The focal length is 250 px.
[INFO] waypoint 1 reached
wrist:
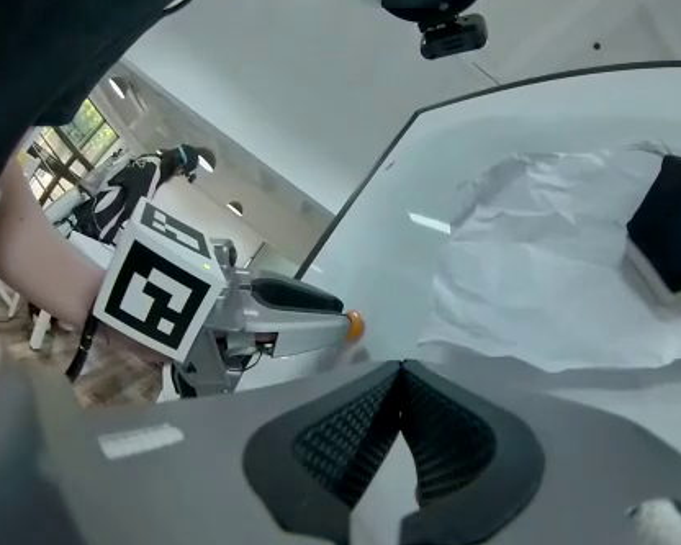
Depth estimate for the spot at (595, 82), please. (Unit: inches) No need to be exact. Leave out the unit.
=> 6
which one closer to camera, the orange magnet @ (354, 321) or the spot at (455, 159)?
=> orange magnet @ (354, 321)
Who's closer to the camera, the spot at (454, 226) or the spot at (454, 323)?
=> spot at (454, 323)
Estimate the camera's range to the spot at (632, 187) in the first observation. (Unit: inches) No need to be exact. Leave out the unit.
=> 4
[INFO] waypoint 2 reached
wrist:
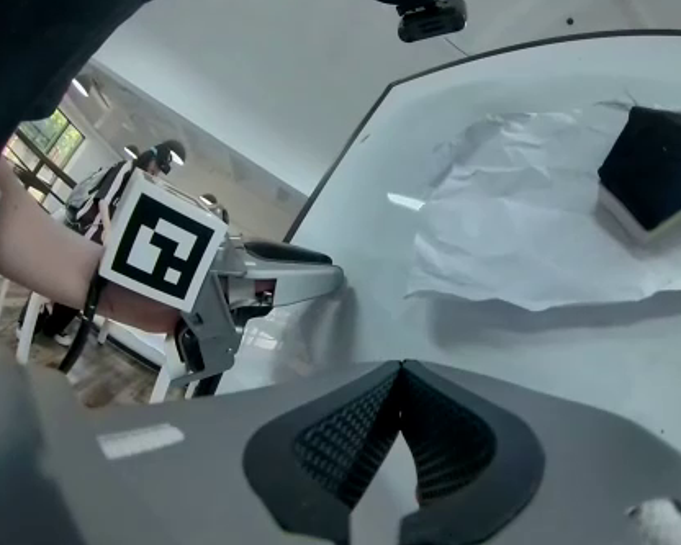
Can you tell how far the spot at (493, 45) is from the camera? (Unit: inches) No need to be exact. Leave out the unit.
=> 51
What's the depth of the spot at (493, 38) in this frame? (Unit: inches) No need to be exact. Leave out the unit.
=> 49
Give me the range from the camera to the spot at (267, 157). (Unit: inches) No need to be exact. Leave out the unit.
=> 105
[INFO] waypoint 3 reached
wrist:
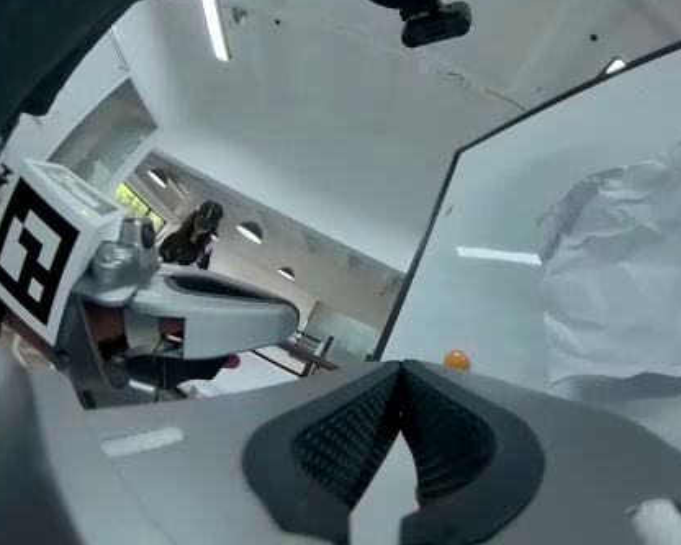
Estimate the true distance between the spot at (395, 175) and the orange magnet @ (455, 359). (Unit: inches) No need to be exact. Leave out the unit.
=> 127
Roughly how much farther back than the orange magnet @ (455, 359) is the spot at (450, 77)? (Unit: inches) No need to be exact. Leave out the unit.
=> 42
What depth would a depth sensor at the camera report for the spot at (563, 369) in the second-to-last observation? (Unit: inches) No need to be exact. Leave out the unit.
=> 4
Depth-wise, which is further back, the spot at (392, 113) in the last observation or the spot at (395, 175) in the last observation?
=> spot at (395, 175) in the last observation
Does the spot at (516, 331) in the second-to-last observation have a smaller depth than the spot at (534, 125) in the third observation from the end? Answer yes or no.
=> Yes.
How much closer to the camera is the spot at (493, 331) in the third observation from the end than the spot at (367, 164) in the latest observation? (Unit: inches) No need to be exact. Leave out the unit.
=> 116
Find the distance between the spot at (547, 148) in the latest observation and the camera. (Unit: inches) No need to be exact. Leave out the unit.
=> 10
